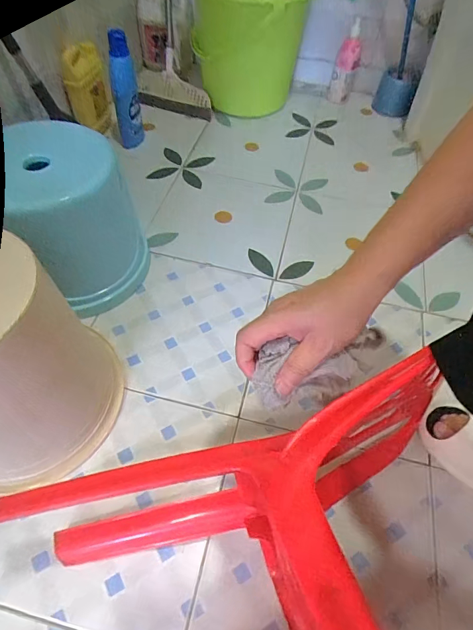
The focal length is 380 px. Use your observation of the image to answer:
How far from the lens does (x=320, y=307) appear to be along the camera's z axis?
325 mm

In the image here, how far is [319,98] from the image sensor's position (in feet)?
4.125

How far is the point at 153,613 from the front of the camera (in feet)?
1.515

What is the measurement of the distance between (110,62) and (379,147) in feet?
2.375

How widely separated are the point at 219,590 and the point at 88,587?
163 mm

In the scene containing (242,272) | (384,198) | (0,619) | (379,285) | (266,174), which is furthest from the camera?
(384,198)

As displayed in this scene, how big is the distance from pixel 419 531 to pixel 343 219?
64.4cm

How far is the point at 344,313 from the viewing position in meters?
0.323

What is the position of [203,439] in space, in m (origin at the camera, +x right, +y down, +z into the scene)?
(-0.052, 0.193, 0.587)

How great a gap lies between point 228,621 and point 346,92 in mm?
1443

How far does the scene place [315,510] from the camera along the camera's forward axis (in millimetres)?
275

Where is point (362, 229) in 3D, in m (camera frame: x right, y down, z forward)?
(0.296, -0.202, 0.893)

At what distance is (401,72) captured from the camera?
1163mm

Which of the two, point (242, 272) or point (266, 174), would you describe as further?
point (266, 174)

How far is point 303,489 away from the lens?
28.4 centimetres

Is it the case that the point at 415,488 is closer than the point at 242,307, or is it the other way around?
the point at 415,488

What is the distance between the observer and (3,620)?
0.448 meters

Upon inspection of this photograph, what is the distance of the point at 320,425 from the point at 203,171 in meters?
0.832

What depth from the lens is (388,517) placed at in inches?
21.28

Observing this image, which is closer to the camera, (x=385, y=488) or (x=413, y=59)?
(x=385, y=488)

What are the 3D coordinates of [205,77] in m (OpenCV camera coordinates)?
(-0.113, -0.873, 1.394)

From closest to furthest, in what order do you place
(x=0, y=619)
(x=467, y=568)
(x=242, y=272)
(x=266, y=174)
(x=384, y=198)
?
1. (x=0, y=619)
2. (x=467, y=568)
3. (x=242, y=272)
4. (x=266, y=174)
5. (x=384, y=198)

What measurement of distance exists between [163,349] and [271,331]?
1.227 ft
